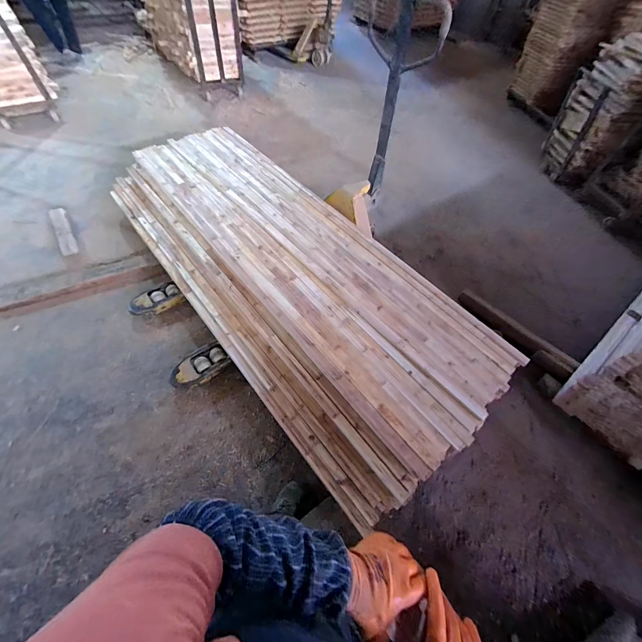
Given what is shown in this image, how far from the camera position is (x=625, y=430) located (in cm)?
130.9

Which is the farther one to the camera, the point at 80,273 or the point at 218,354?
the point at 80,273

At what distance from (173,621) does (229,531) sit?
141 millimetres

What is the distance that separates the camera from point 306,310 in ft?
4.379

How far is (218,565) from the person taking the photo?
11.51 inches

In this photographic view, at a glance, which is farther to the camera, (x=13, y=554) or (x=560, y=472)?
(x=560, y=472)

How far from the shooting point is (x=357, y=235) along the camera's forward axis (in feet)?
5.352

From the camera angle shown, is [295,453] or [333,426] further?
[295,453]

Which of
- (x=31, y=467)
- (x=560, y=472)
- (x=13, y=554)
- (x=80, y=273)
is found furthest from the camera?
(x=80, y=273)

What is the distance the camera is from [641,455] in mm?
1314

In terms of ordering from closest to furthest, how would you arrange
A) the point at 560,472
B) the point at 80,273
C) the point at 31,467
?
the point at 31,467
the point at 560,472
the point at 80,273

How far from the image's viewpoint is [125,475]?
4.034 ft

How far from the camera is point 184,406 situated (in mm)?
1399

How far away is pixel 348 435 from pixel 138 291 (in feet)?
4.720

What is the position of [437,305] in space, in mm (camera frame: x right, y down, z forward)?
(559, -75, 1409)

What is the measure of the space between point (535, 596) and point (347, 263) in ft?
5.219

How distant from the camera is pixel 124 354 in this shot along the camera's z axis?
154.1cm

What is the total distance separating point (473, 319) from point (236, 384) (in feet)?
3.879

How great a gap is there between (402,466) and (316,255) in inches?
39.86

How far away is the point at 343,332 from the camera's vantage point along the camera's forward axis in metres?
1.289

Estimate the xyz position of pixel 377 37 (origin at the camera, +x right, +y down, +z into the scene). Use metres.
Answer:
(0.259, -1.293, 1.343)

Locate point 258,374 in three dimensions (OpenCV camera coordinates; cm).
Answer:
(-29.3, 25.2, 137.5)

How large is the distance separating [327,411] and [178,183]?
64.40 inches
